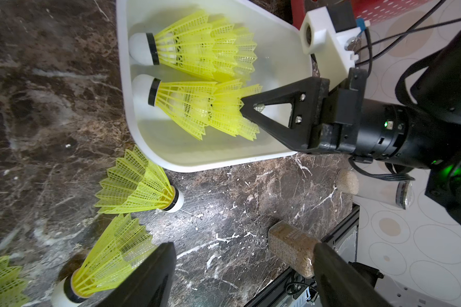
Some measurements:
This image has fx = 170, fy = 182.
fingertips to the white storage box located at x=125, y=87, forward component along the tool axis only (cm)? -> It's 6.8 centimeters.
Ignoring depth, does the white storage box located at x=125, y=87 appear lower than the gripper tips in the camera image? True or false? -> False.
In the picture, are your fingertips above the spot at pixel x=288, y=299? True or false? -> True.
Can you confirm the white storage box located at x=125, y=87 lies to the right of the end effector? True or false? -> False.
